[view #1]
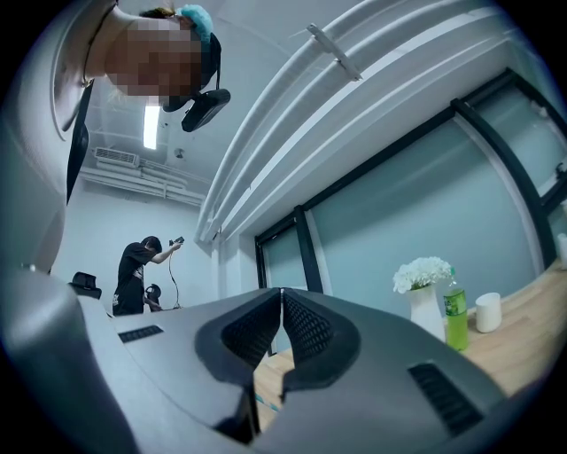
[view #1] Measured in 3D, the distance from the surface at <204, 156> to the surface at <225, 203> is 4.8 feet.
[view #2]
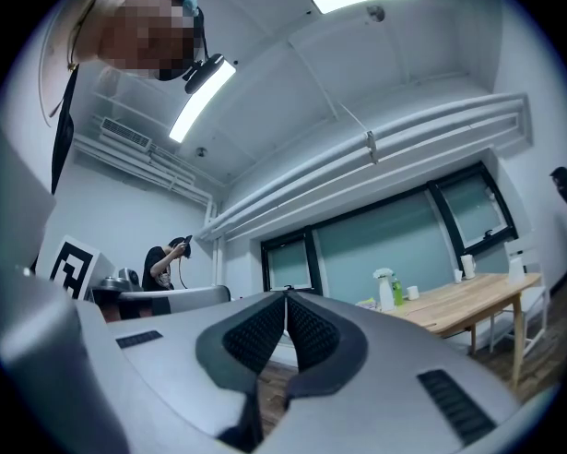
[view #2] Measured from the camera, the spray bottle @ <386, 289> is 2.5 feet away.
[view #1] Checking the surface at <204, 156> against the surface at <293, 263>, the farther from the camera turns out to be the surface at <204, 156>.
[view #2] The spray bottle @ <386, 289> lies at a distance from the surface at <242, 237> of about 6.9 feet.
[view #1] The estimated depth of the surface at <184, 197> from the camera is 6.9 feet.
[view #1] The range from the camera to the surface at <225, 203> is 4.8 feet.
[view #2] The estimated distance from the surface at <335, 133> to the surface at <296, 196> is 3.6 feet.
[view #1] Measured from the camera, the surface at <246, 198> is 4.8 feet away.
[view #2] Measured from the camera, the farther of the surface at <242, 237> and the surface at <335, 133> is the surface at <242, 237>.
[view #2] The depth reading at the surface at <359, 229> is 5.2 feet.
